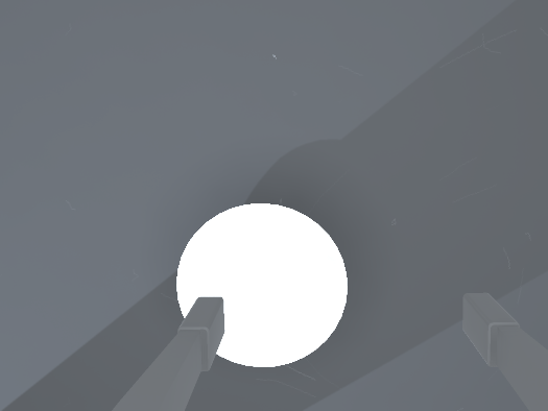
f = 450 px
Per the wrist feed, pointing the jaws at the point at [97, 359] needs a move down.
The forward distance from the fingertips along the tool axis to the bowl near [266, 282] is 9.8 cm.
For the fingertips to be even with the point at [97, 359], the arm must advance 10.4 cm.
